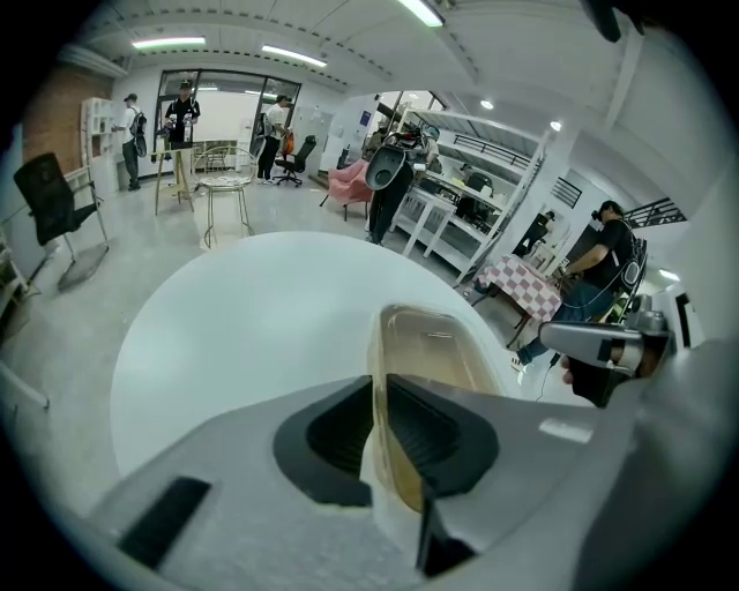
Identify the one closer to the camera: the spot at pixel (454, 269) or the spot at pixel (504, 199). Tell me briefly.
Should be the spot at pixel (504, 199).
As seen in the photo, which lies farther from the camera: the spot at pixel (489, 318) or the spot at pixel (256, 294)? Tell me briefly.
Farther: the spot at pixel (489, 318)
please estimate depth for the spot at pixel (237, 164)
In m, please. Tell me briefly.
Close to 2.72 meters.
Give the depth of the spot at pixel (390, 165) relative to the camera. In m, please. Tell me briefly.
Maybe 1.33 meters.
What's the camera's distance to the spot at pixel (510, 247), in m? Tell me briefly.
Close to 1.89 meters.
